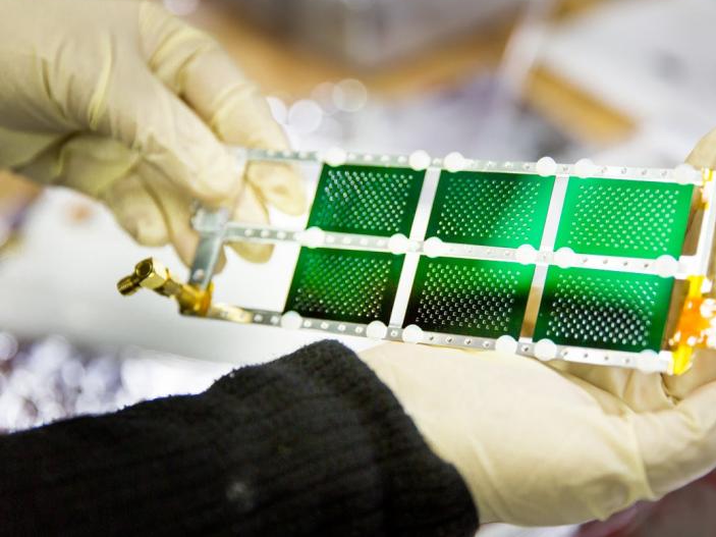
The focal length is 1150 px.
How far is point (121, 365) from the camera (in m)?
0.635
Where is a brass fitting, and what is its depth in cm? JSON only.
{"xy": [166, 286], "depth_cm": 48.5}
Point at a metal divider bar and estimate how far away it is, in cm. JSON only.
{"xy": [544, 248], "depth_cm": 46.7}
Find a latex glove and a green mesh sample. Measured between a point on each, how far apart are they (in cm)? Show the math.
Latex glove: pixel (604, 408), depth ≈ 46.8 cm
Green mesh sample: pixel (604, 309), depth ≈ 45.7 cm
Offset across the image ≈ 4.1 cm
Depth offset = 46.8 - 45.7 = 1.1 cm
Distance = √(offset across the image² + depth offset²) = √(4.1² + 1.1²) = 4.2 cm
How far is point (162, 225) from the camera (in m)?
0.559
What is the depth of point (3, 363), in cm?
63.5
